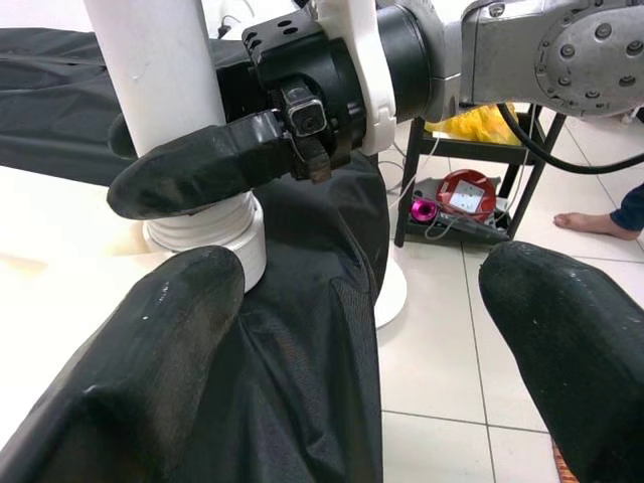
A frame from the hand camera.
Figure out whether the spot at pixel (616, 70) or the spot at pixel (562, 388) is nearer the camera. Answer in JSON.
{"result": "spot at pixel (562, 388)"}

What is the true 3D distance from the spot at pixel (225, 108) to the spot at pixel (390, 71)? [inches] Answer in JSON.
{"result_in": 2.7}

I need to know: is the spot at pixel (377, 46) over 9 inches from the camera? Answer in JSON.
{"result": false}

